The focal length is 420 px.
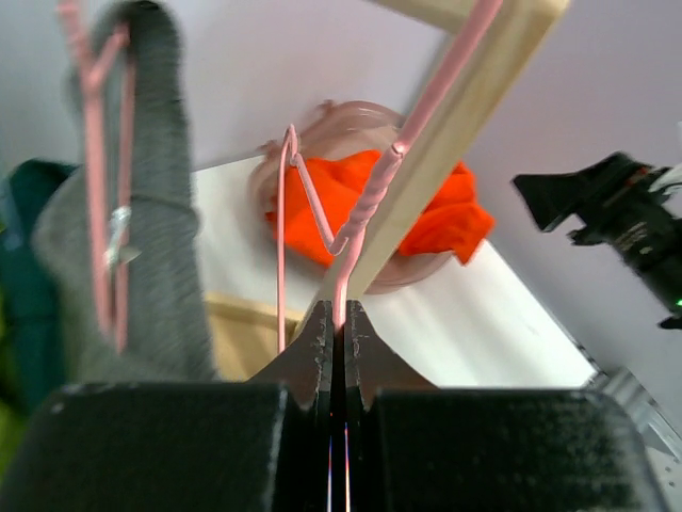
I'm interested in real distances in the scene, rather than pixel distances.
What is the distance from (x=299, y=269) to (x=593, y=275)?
0.58 metres

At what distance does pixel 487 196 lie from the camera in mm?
961

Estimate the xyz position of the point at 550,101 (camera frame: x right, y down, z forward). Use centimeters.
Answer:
(39.0, -29.4, 78.0)

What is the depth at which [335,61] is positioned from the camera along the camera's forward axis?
75.2cm

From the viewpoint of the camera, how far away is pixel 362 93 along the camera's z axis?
875 millimetres

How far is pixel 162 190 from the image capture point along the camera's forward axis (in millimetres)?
313

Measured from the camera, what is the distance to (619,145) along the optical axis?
711mm

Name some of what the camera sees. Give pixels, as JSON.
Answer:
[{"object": "pink wire hanger", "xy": [368, 213]}]

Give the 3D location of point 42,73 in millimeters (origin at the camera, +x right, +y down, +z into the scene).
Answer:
(-360, -218, 488)

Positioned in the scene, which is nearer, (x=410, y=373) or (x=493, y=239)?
(x=410, y=373)

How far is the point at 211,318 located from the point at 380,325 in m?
0.28

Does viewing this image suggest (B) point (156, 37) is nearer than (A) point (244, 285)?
Yes

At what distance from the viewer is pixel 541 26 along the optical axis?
0.13m

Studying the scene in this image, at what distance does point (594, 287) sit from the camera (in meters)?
0.83

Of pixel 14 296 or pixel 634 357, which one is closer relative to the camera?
pixel 14 296

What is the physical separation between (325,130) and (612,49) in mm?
505

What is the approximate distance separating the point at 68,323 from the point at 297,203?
14.46 inches

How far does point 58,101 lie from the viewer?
1.724ft
